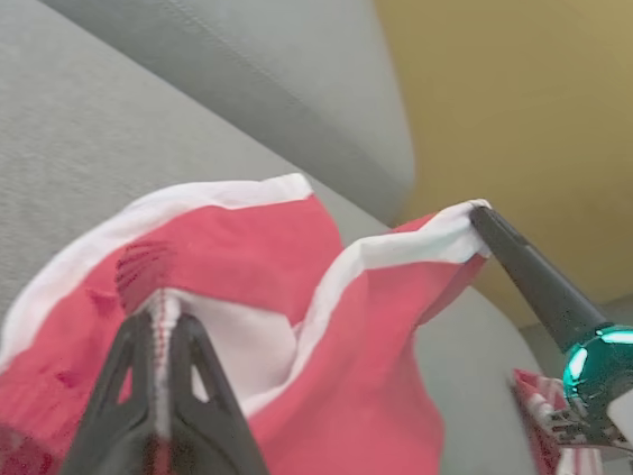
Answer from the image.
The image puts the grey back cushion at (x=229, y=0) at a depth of 54 cm.
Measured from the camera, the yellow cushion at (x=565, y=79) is 80 cm away.
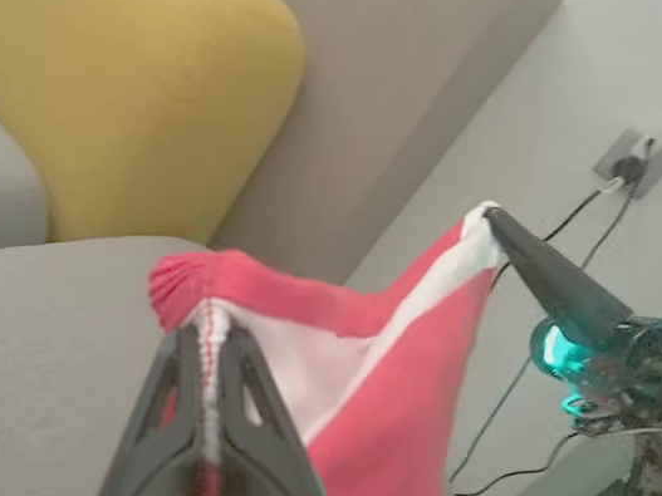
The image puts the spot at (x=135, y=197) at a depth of 84 cm.
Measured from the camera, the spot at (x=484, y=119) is 103 cm away.
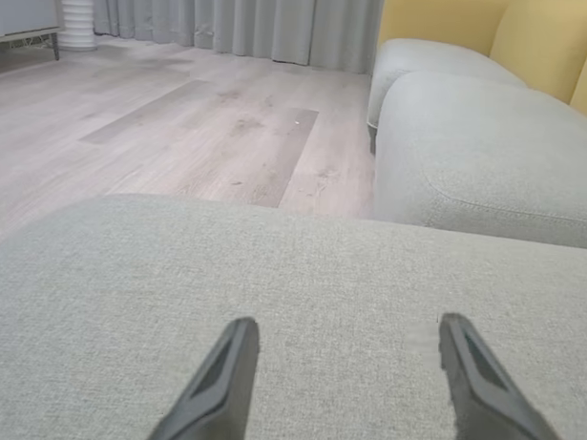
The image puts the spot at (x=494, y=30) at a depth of 260 cm.
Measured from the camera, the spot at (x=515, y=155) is 75 cm away.
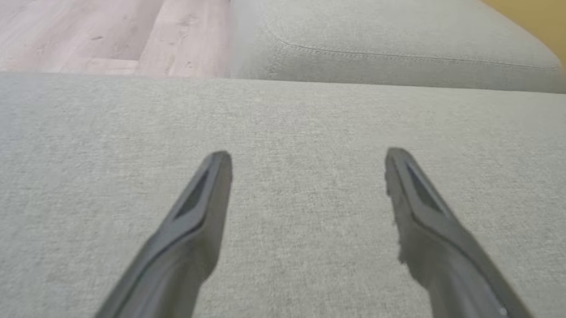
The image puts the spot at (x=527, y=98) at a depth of 41 cm.
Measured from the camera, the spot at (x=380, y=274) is 20 cm away.
